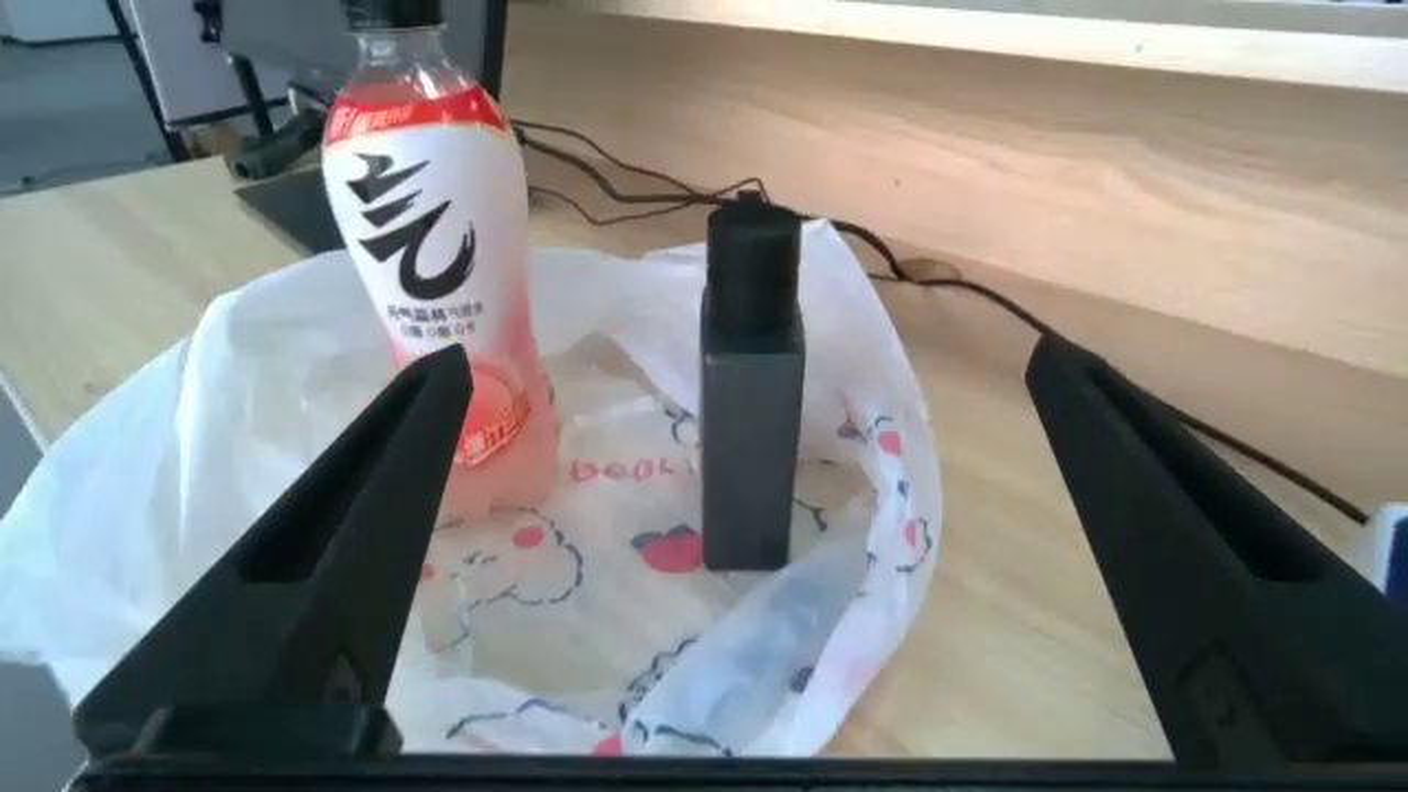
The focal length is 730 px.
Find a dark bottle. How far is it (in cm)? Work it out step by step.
Pixel: (751, 317)
Edge pixels: (702, 385), (801, 385)
Span in pixels = 801 - 702 = 99 px
True span ≈ 3.3 cm
Depth = focal length × true span / span in pixels = 730 × 3.3 / 99 = 24.3 cm
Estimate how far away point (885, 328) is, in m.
0.342
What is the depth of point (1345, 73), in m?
0.295
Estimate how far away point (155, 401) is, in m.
0.241
